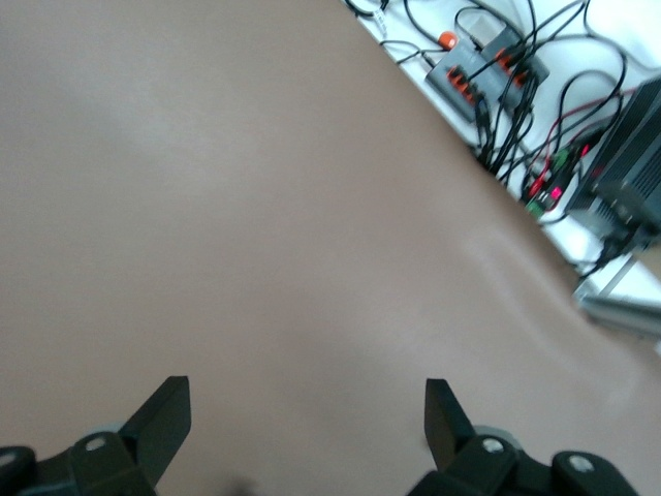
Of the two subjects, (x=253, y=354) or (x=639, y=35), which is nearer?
(x=253, y=354)

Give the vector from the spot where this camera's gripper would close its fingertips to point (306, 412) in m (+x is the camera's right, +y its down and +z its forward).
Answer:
(-0.027, 0.158, 0.384)

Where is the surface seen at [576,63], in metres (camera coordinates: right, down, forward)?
(0.370, -0.288, 0.604)

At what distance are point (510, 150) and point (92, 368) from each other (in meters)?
0.647

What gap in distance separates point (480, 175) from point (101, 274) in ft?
1.740

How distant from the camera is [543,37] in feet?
1.947

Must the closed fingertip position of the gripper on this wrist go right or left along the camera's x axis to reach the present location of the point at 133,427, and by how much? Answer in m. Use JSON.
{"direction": "left", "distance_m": 0.048}

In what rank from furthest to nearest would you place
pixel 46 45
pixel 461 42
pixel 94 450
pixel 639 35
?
1. pixel 639 35
2. pixel 461 42
3. pixel 46 45
4. pixel 94 450

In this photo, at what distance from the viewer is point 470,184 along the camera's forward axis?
582 millimetres

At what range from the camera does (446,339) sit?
0.584 metres

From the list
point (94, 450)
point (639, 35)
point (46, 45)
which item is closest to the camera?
point (94, 450)

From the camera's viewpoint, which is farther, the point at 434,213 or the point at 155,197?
the point at 434,213

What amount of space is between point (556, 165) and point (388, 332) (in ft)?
1.172

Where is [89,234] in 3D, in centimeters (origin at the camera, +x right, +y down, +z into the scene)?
(-30.1, -2.3, 48.9)

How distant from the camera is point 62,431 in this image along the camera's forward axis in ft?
1.628

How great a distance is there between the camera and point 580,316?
0.617 m

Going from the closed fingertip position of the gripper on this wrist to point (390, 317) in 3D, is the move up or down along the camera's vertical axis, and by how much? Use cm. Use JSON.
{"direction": "down", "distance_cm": 3.0}

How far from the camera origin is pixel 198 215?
1.677ft

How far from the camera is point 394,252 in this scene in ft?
1.861

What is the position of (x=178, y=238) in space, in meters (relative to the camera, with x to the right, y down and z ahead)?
(-0.198, -0.018, 0.508)

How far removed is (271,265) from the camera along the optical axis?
1.751 feet

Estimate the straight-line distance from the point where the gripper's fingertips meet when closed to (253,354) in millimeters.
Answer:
390

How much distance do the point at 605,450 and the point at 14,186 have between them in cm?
91.5

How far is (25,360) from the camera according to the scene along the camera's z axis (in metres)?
0.484

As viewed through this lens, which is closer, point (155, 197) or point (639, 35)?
point (155, 197)

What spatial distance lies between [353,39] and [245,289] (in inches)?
14.55

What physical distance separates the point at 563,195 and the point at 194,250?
0.542m
